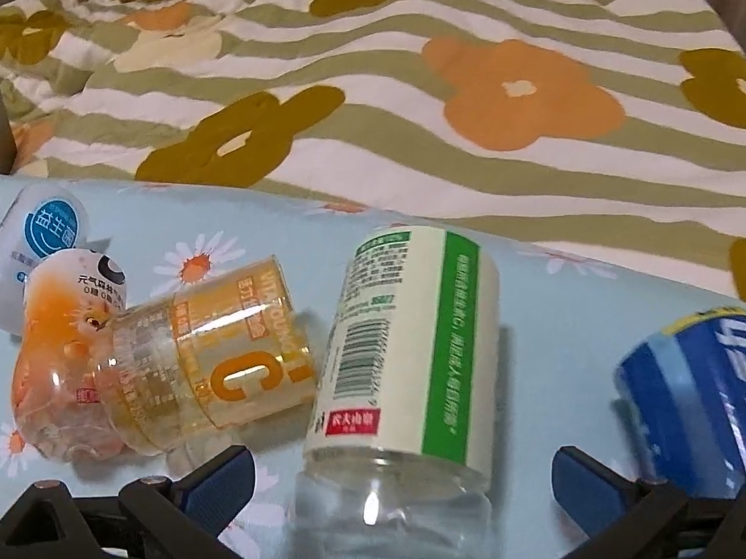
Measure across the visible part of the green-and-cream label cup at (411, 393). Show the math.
Physical span ≈ 5.7 cm
Endpoints: (317, 390), (494, 396)
Span in pixels = √((494 - 317)² + (396 - 390)²) = 177 px
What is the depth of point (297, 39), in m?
0.769
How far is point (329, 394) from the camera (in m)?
0.149
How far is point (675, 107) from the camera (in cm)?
57.5
